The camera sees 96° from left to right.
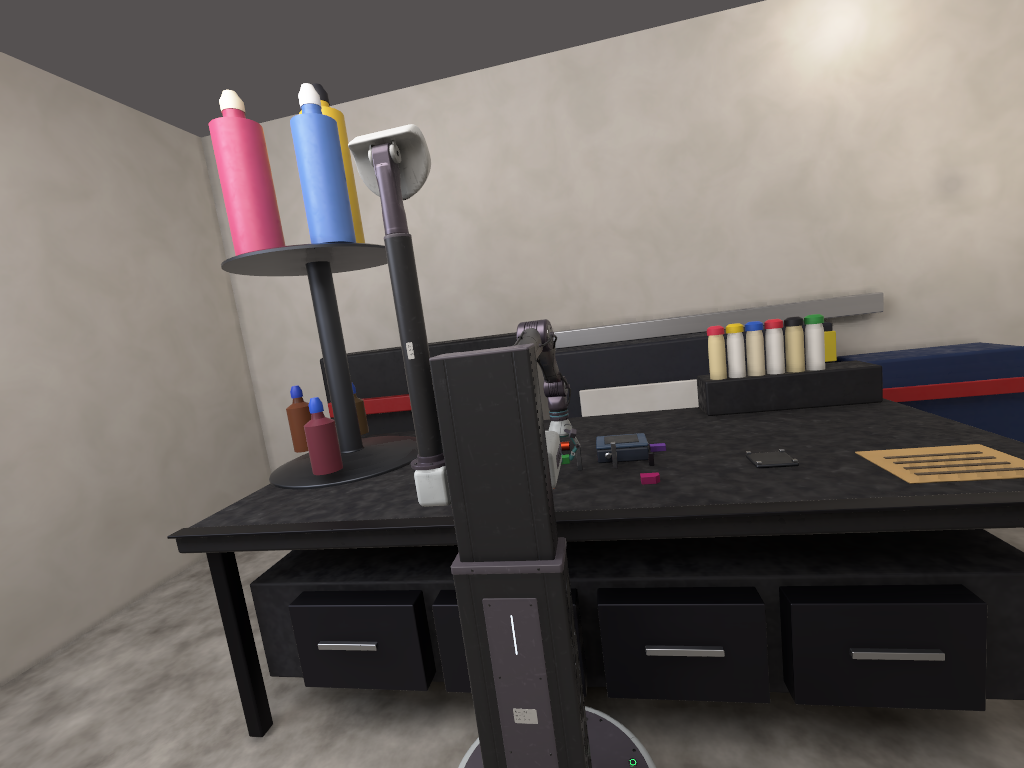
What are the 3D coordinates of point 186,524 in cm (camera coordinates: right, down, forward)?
(-216.9, 93.6, 306.4)

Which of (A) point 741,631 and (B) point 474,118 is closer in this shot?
(A) point 741,631

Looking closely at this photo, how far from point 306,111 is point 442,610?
1.787 m

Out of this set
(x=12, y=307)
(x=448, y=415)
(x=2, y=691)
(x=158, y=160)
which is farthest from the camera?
(x=158, y=160)

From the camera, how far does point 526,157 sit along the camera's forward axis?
3095mm

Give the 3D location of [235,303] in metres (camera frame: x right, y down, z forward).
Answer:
(-2.206, -0.642, 3.668)

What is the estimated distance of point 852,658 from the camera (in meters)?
1.197

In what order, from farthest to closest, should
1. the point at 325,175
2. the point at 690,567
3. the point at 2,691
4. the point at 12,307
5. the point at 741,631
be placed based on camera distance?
the point at 12,307 → the point at 2,691 → the point at 325,175 → the point at 690,567 → the point at 741,631

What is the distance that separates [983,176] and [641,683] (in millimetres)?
3405

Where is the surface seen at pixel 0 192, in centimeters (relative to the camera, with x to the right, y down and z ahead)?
(-252.1, -94.4, 226.6)

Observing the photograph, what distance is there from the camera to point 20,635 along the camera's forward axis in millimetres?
2174

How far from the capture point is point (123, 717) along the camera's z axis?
5.938 ft

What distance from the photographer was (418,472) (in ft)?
2.965

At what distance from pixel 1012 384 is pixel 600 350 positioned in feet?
7.054

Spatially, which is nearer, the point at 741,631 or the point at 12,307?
the point at 741,631

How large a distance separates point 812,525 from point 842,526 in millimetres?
66

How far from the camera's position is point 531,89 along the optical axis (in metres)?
3.021

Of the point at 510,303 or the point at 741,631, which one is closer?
the point at 741,631

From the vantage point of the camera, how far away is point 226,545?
4.773 feet

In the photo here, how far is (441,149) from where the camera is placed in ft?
10.456

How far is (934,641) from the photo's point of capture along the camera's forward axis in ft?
3.785

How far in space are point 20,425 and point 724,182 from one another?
408.3cm

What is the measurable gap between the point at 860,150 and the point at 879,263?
0.682 metres
